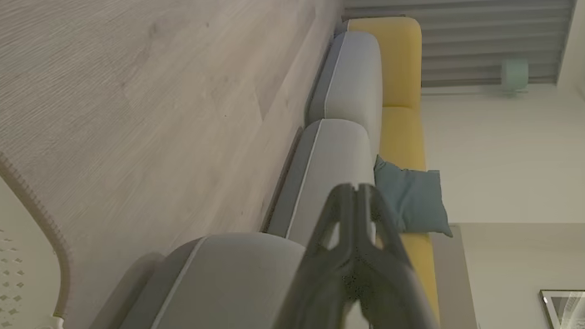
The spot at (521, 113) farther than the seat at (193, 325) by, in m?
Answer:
2.78 m
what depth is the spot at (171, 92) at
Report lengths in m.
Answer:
0.95 m
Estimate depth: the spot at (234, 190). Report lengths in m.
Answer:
1.29 m
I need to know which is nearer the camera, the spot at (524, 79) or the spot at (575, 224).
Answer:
the spot at (575, 224)
